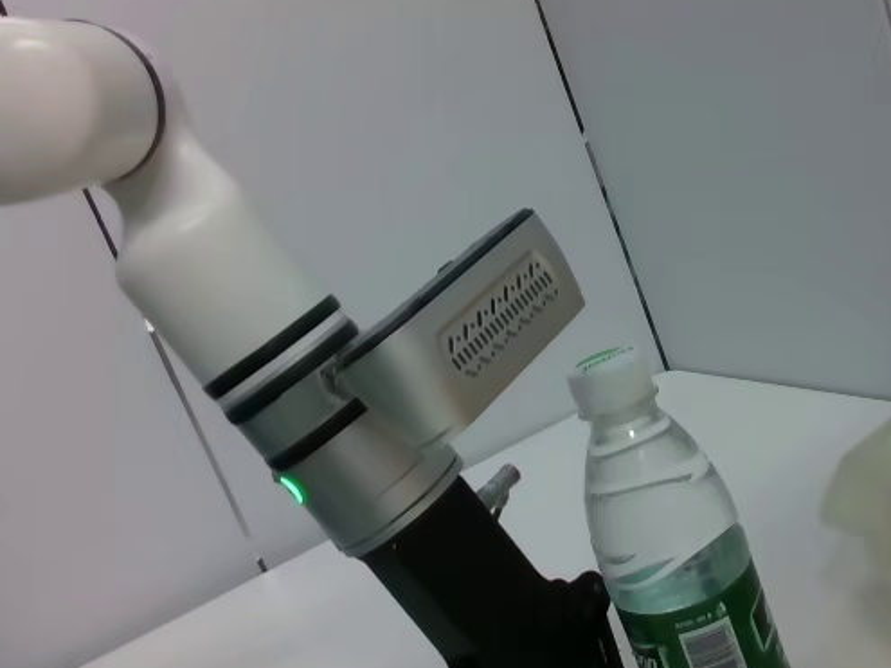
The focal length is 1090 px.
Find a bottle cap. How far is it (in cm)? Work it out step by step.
Position in the image: (609, 380)
Edges: (573, 394), (647, 366)
Span in the image = sqrt((647 - 573)**2 + (394 - 366)**2) = 79 px
Real span ~ 3.1 cm
Distance from the camera = focal length * real span / span in the image = 1090 * 3.1 / 79 = 42.8 cm
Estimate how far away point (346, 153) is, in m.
0.902
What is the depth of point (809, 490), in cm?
68.0
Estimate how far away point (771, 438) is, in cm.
78.3
